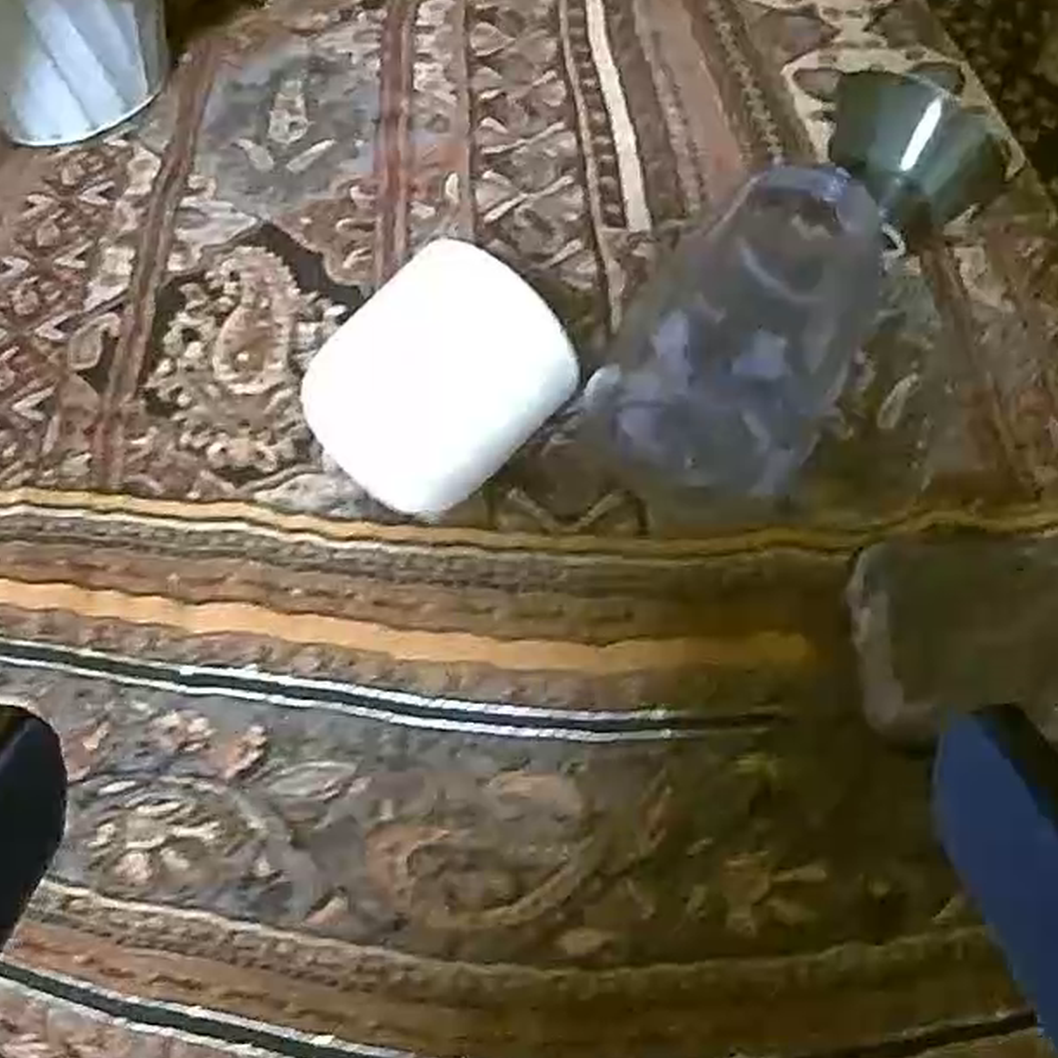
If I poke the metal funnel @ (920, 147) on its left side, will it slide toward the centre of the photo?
no
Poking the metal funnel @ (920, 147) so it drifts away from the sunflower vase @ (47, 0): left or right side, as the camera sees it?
left
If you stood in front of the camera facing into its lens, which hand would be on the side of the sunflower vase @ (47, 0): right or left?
right
